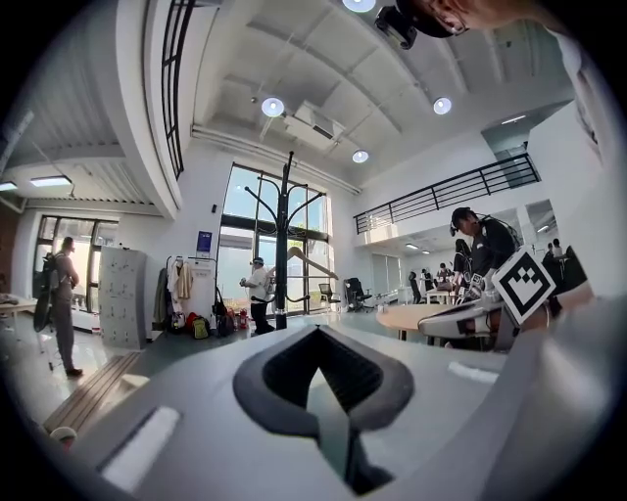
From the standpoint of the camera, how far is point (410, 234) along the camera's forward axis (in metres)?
4.070

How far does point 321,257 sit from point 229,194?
11.724ft

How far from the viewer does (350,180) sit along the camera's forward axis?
589.0cm

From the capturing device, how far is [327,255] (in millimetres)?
5365

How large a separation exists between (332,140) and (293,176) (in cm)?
172.7

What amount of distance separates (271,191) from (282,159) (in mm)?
1044

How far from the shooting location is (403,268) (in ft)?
21.527

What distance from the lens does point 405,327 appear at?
918 mm

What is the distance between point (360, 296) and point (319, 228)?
110.14 inches

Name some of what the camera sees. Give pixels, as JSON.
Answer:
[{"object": "rack", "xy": [285, 246]}]

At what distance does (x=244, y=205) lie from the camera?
12.614 ft

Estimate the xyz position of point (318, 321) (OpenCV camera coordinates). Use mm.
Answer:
(97, 1997, 3824)

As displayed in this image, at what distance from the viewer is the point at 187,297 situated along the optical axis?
227.7cm

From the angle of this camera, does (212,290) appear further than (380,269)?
No

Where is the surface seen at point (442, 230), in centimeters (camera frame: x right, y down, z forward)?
(373.7, -55.2, 355.4)

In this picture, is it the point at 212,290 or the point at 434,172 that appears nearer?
the point at 212,290

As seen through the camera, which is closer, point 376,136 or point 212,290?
point 212,290

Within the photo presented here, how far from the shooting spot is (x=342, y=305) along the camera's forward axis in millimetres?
4944
